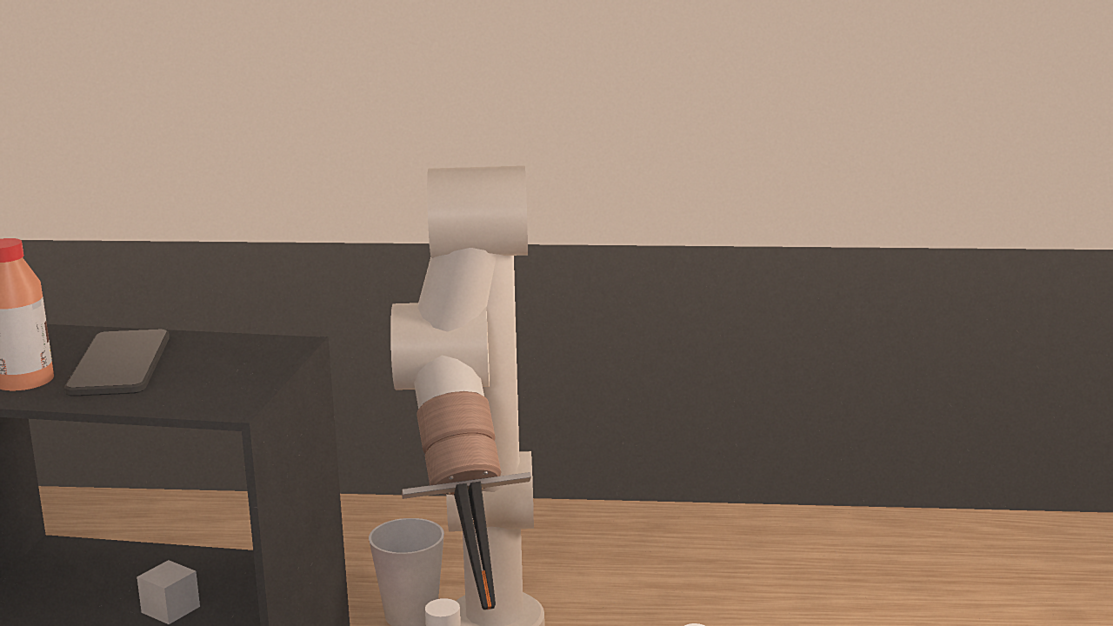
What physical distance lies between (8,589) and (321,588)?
1.009 feet

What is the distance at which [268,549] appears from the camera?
1.287 metres

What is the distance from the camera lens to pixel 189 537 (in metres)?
2.056

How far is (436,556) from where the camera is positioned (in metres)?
1.800

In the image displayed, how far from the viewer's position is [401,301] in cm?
540.4

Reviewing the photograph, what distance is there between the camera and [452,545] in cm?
202.1

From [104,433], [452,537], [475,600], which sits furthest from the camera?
[104,433]

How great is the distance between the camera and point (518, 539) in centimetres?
174.5

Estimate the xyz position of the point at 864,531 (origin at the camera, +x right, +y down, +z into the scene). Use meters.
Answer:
(0.420, 0.298, 2.036)

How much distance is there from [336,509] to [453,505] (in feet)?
0.817

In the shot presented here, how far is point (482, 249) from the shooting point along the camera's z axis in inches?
59.02

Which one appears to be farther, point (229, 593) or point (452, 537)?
point (452, 537)

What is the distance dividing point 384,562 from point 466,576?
0.104 metres

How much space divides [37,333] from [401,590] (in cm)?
64.3

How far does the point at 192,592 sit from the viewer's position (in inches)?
55.20

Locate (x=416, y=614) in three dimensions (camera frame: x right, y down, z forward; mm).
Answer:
(-170, 366, 1815)

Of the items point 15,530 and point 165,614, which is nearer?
point 165,614
